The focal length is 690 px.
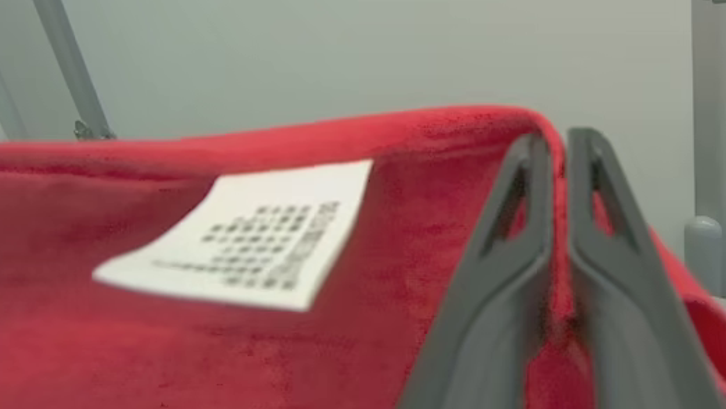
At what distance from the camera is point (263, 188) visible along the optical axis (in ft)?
0.385

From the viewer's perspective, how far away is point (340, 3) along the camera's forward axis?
2.557 ft

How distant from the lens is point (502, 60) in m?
0.685

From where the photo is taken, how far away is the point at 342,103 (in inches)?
33.68

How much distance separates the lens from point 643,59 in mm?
588

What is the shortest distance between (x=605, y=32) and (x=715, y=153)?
0.511ft

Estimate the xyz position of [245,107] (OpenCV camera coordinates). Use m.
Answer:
(-0.152, -0.131, 0.976)

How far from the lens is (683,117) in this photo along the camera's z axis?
1.952ft

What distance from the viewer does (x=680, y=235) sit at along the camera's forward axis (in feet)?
2.153

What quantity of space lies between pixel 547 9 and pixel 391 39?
7.75 inches

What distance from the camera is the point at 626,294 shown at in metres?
0.070

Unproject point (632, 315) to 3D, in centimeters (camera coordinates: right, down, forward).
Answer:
(2.7, 1.2, 6.8)

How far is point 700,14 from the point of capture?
21.14 inches

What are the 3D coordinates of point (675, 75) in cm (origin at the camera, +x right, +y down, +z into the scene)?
(28.1, -11.3, 57.9)
